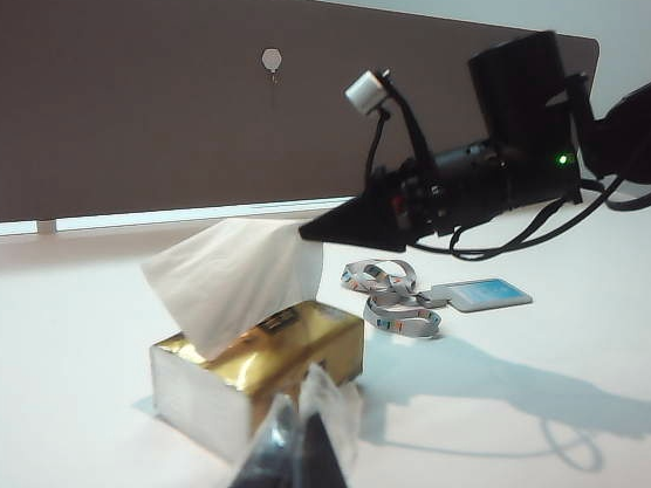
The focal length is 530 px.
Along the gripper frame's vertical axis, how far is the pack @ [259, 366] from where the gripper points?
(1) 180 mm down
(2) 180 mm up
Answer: 1
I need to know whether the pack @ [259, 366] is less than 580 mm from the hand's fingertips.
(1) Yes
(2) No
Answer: 1
